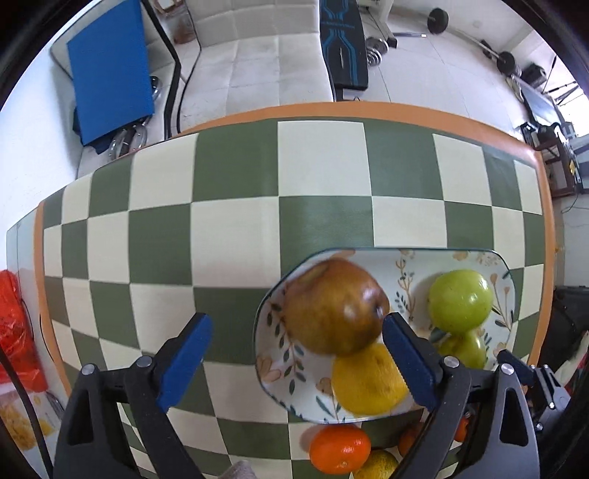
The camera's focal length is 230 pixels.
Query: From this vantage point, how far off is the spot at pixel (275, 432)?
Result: Looks like 19.0 centimetres.
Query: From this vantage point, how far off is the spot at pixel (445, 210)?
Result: Looks like 18.8 centimetres.
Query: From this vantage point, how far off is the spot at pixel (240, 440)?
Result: Looks like 19.1 centimetres.
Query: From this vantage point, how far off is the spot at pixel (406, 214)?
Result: Looks like 18.8 centimetres.
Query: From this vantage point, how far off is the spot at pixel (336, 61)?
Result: Looks like 80.3 centimetres.
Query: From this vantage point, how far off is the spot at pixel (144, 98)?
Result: Looks like 42.7 centimetres.
